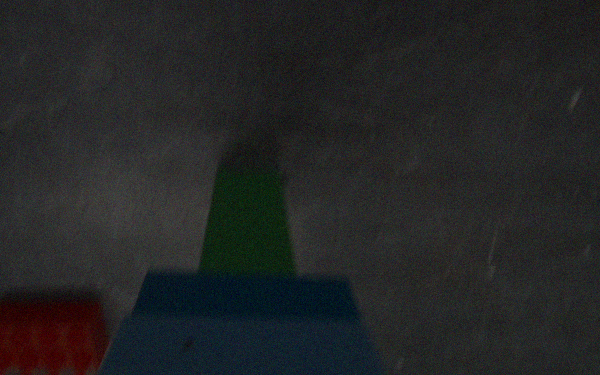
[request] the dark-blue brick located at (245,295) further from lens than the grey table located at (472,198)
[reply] no
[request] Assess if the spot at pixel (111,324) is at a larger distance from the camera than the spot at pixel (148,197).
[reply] yes
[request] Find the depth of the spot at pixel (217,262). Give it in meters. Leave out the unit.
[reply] 0.121
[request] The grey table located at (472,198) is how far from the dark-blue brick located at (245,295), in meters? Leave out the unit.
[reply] 0.147
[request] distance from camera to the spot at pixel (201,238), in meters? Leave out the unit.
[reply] 0.199
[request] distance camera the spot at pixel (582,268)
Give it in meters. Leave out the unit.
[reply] 0.232
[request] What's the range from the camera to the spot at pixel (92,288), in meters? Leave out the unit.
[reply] 0.204
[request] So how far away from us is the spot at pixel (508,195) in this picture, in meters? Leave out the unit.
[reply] 0.208
